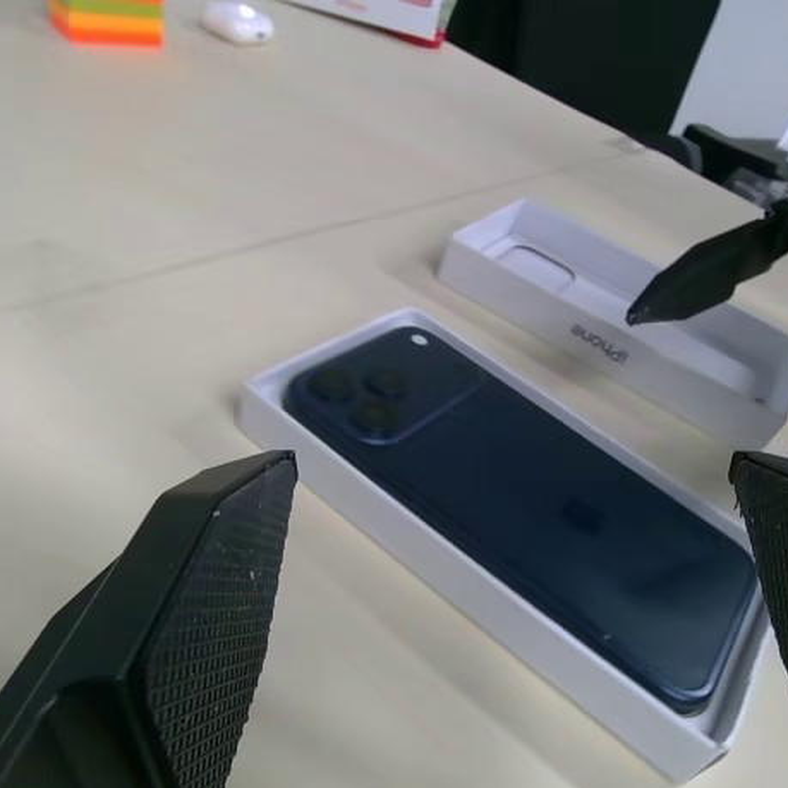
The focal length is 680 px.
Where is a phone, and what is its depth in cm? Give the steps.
Position in the image: (637, 575)
Edge pixels: (337, 356), (731, 646)
Apparent size = √((731 − 337)² + (646 − 356)²) = 489 px
Physical size ≈ 15.8 cm
Distance = focal length × physical size / apparent size = 680 × 15.8 / 489 = 22.0 cm
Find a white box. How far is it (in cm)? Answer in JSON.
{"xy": [587, 290], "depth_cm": 38.0}
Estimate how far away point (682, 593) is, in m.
0.209
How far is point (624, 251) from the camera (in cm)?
37.7
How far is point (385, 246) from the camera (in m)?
0.350
